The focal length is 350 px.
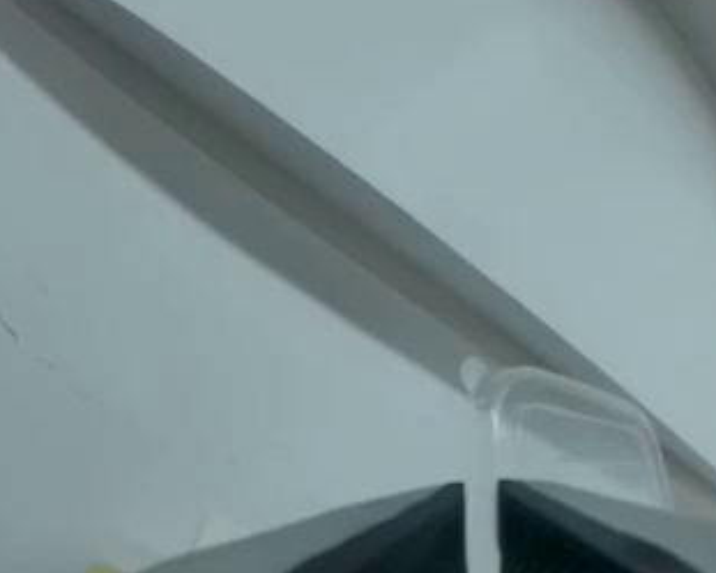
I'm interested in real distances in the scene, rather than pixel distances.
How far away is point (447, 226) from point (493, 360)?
0.32 metres

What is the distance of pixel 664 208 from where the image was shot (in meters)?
0.62

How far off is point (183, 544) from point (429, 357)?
1.810 feet

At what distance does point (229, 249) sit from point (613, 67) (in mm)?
954

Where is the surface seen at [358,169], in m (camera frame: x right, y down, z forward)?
(-0.004, -0.165, 0.490)

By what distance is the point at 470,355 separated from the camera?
0.65 m

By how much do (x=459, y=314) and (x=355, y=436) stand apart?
0.30 metres

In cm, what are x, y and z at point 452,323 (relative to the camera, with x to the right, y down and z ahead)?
(18.1, 7.1, 65.5)

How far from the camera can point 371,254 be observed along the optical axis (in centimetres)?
64.6

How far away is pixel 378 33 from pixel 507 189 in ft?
1.10

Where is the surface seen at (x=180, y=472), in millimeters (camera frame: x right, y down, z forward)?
(-307, 295, 531)

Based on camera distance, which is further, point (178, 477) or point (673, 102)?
point (673, 102)

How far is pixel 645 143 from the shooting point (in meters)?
0.63

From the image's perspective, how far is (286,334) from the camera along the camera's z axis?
1.964ft

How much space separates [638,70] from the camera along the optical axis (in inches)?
26.24

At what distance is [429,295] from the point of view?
0.65 meters

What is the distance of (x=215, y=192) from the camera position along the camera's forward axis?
0.61 meters

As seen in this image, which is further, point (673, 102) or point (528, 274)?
point (673, 102)

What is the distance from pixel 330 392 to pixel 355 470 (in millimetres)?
148

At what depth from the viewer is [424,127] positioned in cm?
51.3
